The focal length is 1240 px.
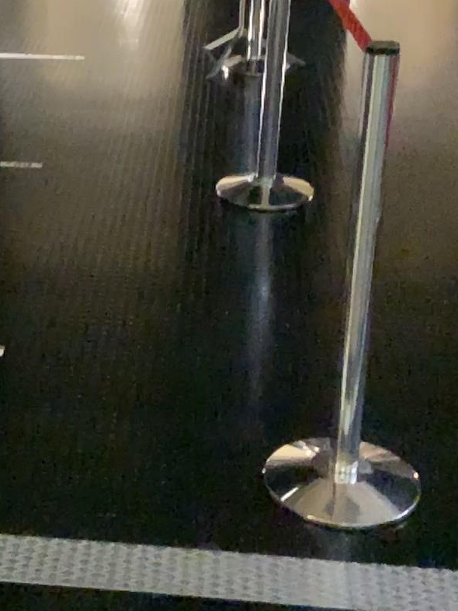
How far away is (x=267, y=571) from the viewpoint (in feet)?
8.42

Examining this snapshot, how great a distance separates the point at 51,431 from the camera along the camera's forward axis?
302 centimetres

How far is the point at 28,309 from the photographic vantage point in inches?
143

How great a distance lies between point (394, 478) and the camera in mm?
2904

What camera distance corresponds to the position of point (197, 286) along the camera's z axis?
12.4ft

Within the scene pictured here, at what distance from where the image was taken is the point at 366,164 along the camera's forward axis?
8.32 ft

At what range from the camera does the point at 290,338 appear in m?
3.49

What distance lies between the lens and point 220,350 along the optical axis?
343 centimetres
